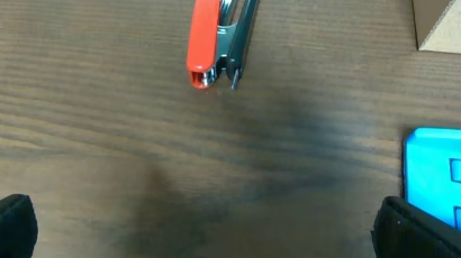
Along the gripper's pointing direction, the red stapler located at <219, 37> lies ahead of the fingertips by 0.13 metres.
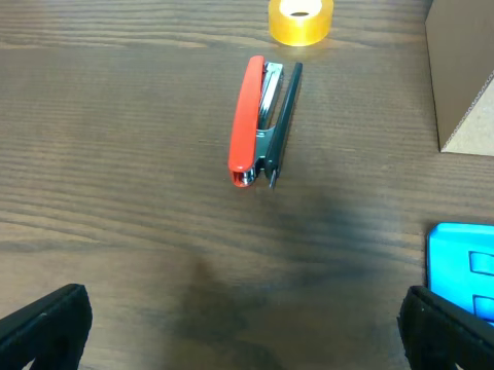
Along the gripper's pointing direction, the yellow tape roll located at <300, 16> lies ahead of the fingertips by 0.21 metres.
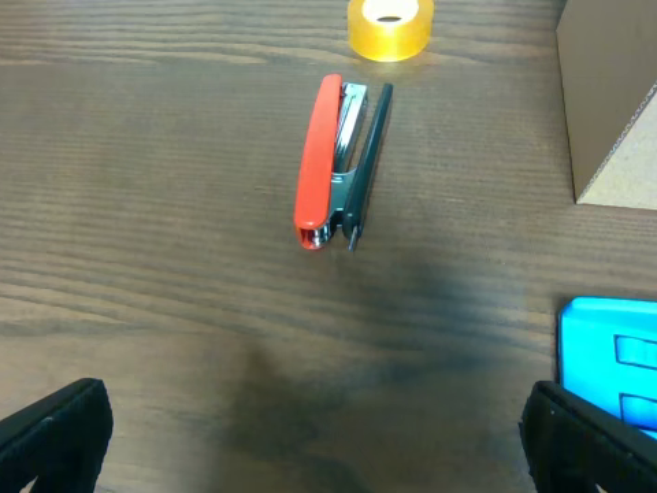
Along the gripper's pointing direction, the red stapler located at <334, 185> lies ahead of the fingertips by 0.13 metres.
